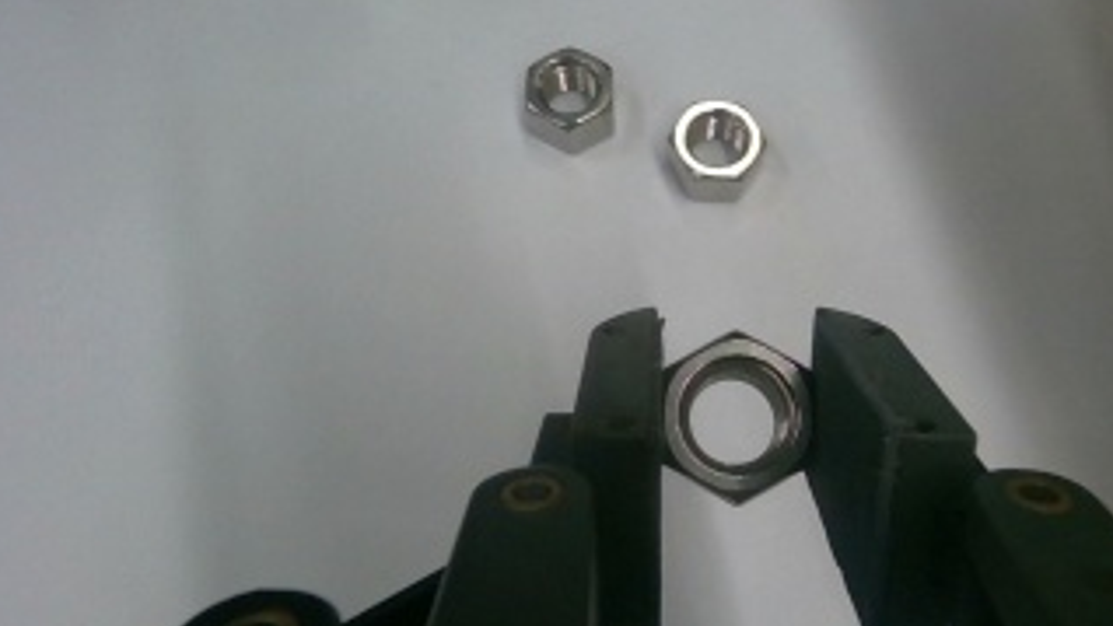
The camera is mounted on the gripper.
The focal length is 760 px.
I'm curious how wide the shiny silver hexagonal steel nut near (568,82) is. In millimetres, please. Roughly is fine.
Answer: 20
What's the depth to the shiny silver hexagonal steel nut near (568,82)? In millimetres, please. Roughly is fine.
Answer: 186
